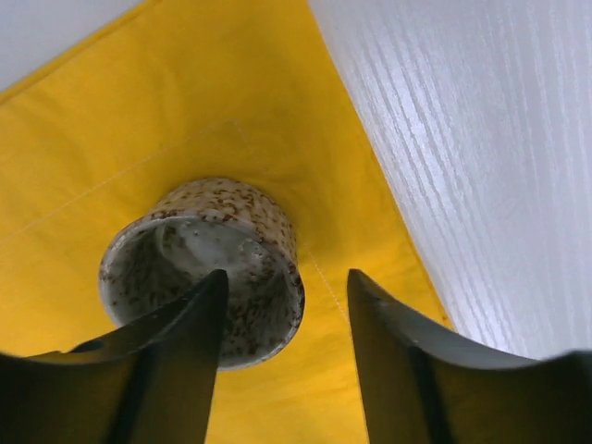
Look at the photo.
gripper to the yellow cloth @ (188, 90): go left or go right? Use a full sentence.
The yellow cloth lies to the gripper's left.

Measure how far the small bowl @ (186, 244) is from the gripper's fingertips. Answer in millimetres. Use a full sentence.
The small bowl is located 46 mm from the end effector's fingertips.

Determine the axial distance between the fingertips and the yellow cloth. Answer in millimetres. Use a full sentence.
Moving straight along its axis, the tool tip reaches the level of the yellow cloth after 42 mm.

